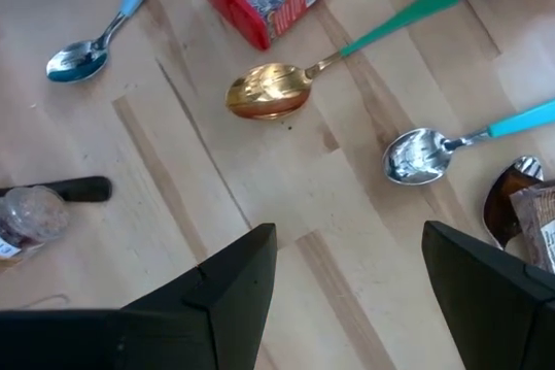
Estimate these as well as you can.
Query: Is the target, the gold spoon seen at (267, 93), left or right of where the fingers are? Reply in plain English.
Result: To center on the gold spoon seen at (267, 93), the arm must translate left.
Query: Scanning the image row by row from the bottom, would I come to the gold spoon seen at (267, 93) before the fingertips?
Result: No.
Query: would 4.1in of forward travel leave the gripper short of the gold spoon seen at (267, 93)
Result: yes
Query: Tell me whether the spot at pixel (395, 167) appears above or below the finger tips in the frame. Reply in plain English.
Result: The spot at pixel (395, 167) appears above the finger tips in the frame.
